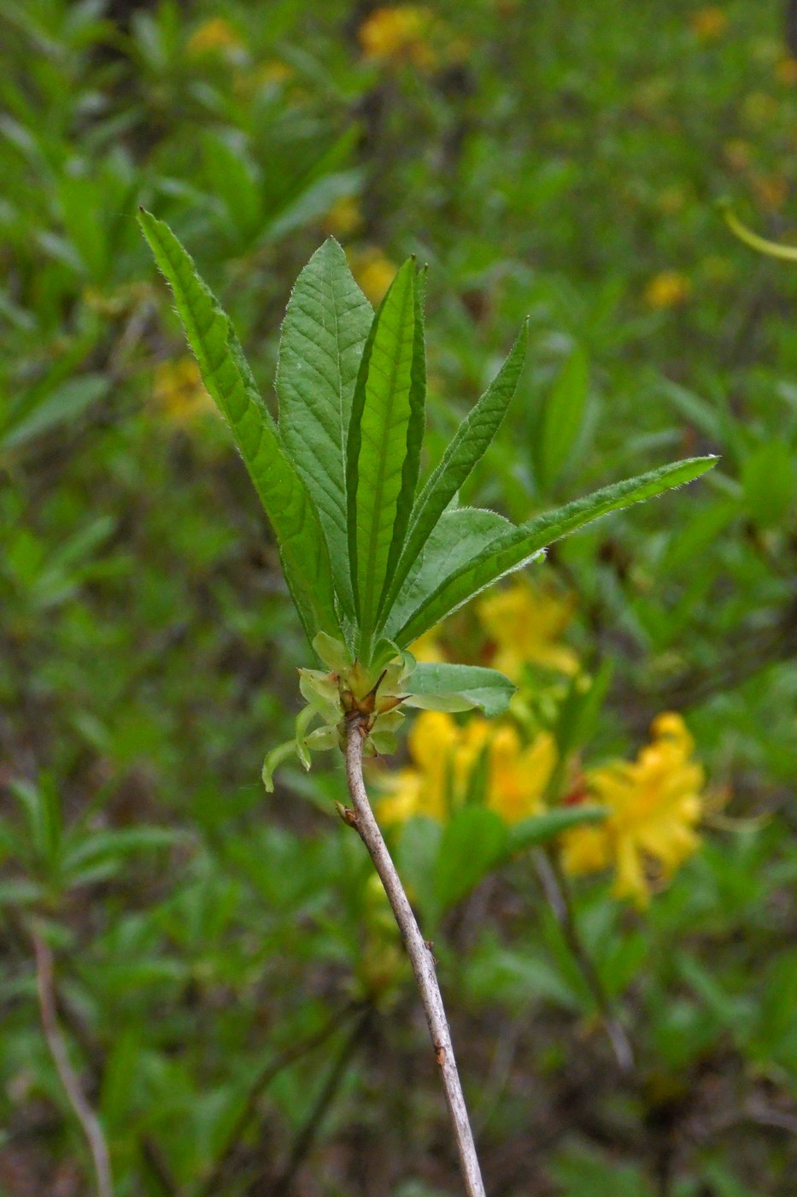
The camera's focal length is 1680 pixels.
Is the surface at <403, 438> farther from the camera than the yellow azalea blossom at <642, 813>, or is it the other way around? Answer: yellow azalea blossom at <642, 813>
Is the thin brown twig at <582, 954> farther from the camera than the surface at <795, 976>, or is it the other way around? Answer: surface at <795, 976>
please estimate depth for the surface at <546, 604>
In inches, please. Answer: 17.3
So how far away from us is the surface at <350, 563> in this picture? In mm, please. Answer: 192
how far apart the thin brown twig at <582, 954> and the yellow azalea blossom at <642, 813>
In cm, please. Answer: 4.0
